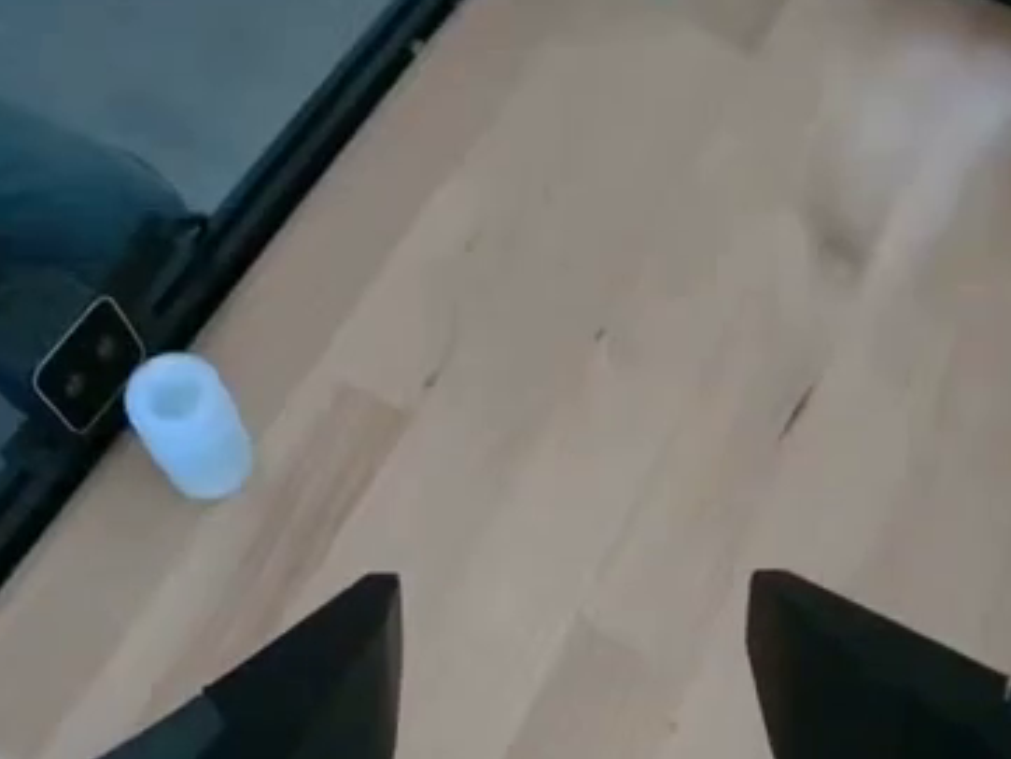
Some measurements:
Width of the white-capped bottle near (189, 421) please. [cm] Reply in plain English.

It's about 3.2 centimetres across.

What's the range from the camera to the white-capped bottle near (189, 421) in cm? Reply in plain English.

Maybe 29.7 centimetres.

